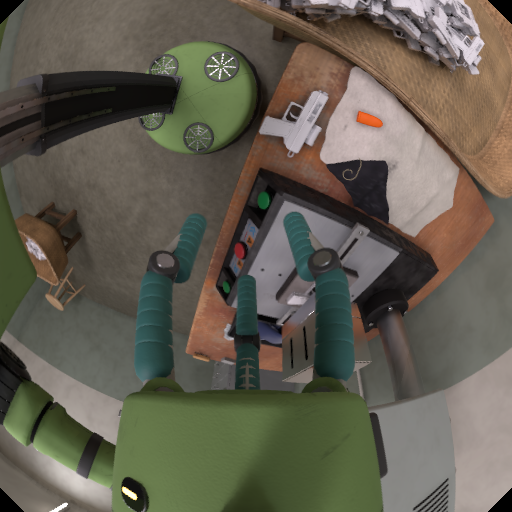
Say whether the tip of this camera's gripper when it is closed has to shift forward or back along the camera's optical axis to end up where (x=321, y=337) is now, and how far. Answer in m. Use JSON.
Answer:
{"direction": "back", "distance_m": 0.068}

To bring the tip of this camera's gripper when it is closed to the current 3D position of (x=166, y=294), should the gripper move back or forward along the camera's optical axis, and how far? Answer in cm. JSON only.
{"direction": "back", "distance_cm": 5.7}

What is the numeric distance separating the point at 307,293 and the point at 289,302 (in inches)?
1.90

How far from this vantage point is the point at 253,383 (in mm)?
95

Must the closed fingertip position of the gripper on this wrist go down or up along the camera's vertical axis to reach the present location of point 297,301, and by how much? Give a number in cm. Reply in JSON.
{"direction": "down", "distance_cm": 10.7}

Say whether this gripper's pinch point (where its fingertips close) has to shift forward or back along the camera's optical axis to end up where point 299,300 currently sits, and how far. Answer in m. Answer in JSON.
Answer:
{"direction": "forward", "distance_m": 0.336}

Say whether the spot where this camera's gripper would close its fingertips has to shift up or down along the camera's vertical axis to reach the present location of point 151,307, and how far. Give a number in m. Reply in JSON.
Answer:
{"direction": "down", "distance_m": 0.020}

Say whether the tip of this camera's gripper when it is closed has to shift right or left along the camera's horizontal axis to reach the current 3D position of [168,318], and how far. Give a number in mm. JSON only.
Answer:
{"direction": "left", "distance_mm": 25}

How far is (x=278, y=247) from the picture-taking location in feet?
1.369

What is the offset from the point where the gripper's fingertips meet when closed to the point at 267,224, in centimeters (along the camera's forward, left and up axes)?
(26.2, -2.8, 5.8)

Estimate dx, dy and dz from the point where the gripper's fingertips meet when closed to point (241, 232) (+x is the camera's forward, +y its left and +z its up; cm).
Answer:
(34.5, 2.7, 5.2)

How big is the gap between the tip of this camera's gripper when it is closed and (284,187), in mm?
263

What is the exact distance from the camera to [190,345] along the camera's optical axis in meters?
0.977

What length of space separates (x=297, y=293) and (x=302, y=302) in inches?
1.08

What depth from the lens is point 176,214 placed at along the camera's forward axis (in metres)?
1.297

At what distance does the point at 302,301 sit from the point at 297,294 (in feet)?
0.076

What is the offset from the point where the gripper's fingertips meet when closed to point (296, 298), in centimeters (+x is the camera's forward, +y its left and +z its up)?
(33.1, -9.9, -9.8)

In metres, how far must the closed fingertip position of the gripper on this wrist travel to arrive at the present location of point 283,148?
0.310

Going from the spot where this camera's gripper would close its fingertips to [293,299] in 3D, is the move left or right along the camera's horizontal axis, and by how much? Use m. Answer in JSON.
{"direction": "right", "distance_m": 0.092}

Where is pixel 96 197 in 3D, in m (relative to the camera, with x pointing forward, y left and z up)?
(1.199, 1.198, 0.439)
